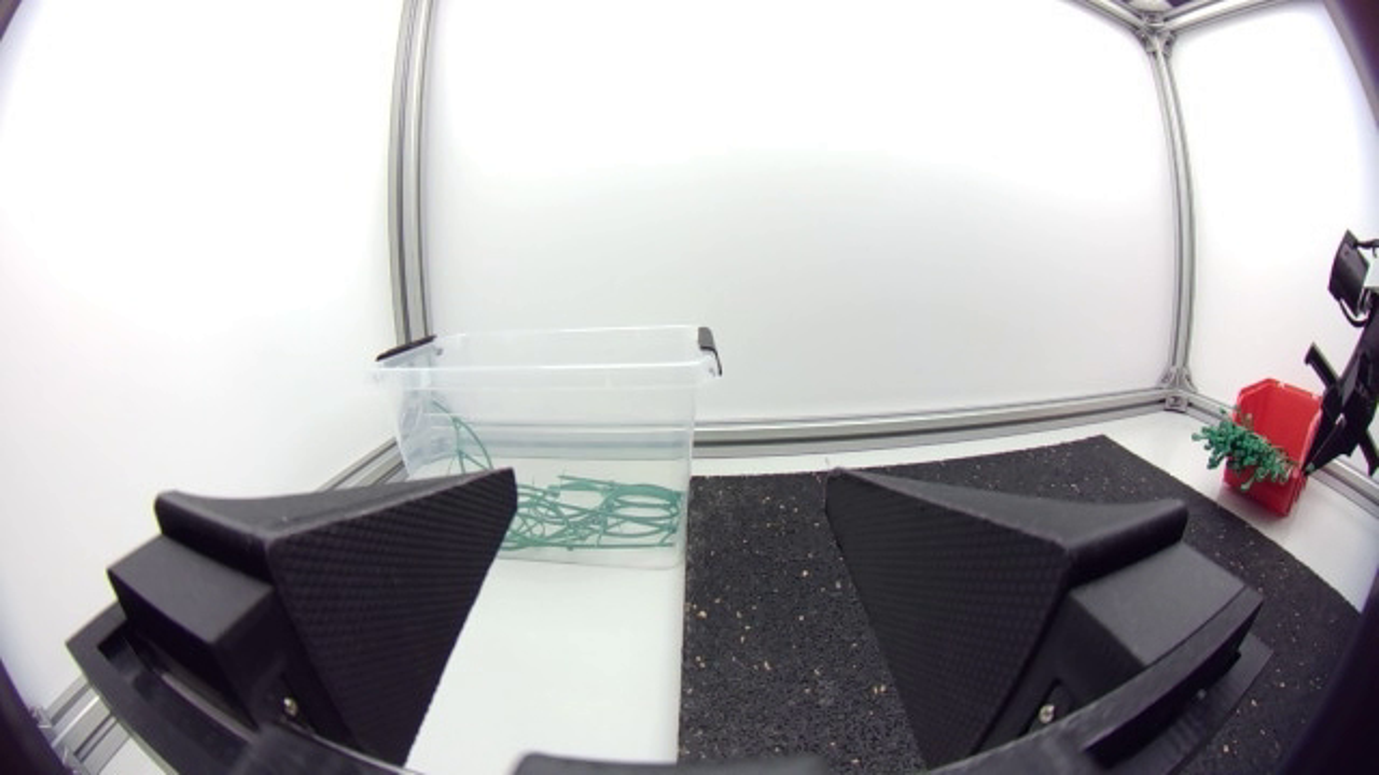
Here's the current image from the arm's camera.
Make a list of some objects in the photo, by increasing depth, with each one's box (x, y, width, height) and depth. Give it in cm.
- black rubber mat: [679, 437, 678, 338], 25.1 cm
- clear plastic bin: [377, 327, 343, 241], 33.7 cm
- green cable: [433, 400, 252, 151], 36.6 cm

